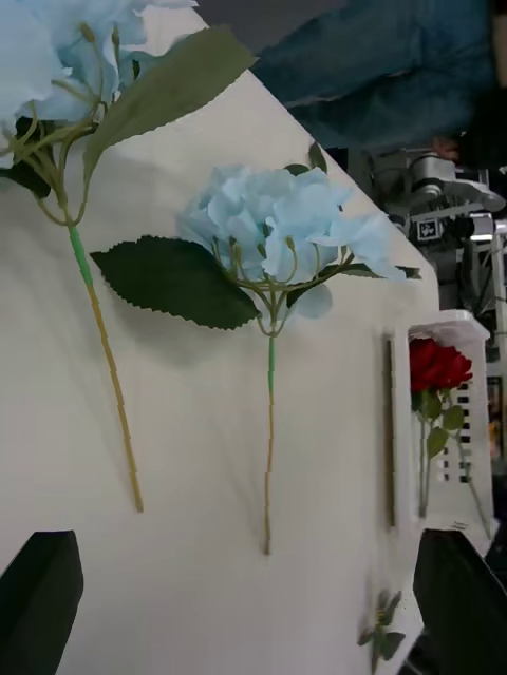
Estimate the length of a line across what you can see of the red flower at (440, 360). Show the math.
Physical span: about 7.2 cm
Opposite edges: (439, 345), (442, 388)
Apparent span = sqrt((442 - 439)^2 + (388 - 345)^2) = 43 px
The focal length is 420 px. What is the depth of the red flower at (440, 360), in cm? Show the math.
Distance = focal length * physical span / apparent span = 420 * 7.2 / 43 = 70.3 cm
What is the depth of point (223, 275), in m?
0.274
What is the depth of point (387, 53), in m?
1.038
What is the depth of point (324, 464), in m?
0.466
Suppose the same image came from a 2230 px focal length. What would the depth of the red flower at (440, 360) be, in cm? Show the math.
Distance = focal length * physical span / apparent span = 2230 * 7.2 / 43 = 373.4 cm
